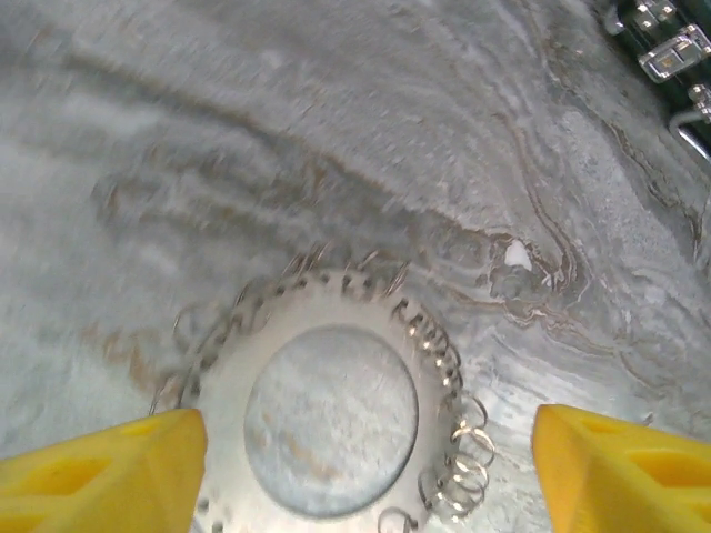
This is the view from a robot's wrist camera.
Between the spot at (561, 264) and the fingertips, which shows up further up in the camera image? the spot at (561, 264)
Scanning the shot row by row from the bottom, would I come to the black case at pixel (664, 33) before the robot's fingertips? no
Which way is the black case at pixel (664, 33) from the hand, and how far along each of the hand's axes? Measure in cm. 21.3 to the right, then 8.9 up, then 28.5 forward
